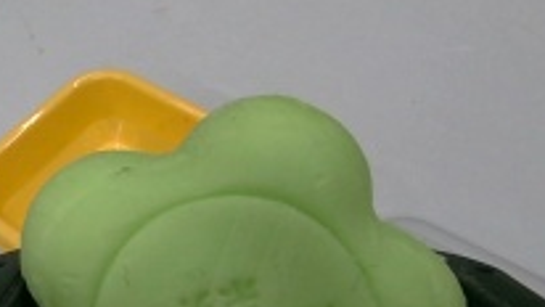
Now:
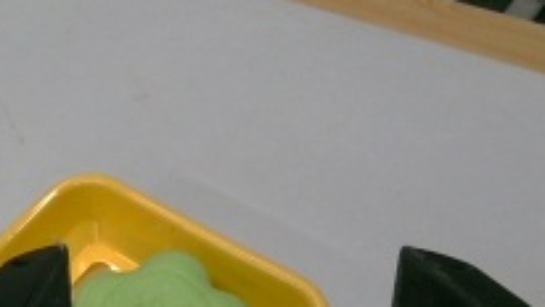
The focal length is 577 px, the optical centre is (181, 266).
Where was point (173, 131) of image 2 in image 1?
[191, 42]
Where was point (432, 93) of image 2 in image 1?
[454, 10]
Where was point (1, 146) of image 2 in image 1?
[20, 56]
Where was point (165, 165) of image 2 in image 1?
[182, 74]
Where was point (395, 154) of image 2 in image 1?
[413, 66]
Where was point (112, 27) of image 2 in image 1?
out of view
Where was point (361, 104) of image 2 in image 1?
[381, 19]
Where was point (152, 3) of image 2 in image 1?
out of view
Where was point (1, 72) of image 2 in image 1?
out of view
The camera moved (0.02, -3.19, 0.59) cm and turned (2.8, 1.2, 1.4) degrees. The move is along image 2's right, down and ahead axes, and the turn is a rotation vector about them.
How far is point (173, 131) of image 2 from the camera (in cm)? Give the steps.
Same point in image 1: (191, 42)
Lens distortion: small
With the camera's turn undone = (191, 42) rotated by (-2.8, -1.2, -1.4) degrees = (174, 74)
Parallax in y = 74 - 131 = -57 px
Pixels from centre = 74 - 266 = -192 px
Depth = (focal length * move down - pixels from centre * move ahead) / parallax = (577 * (-3.19) - (-192) * 0.59) / (-57) = (-1840.63 - (-113.28)) / (-57) = -1727.35 / (-57) = 30.3 cm
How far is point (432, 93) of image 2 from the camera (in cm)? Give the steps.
Same point in image 1: (454, 10)
Lens distortion: small
With the camera's turn undone = (454, 10) rotated by (-2.8, -1.2, -1.4) degrees = (428, 39)
Parallax in y = 39 - 93 = -54 px
Pixels from centre = 39 - 266 = -227 px
Depth = (focal length * move down - pixels from centre * move ahead) / parallax = (577 * (-3.19) - (-227) * 0.59) / (-54) = (-1840.63 - (-133.93)) / (-54) = -1706.7 / (-54) = 31.6 cm
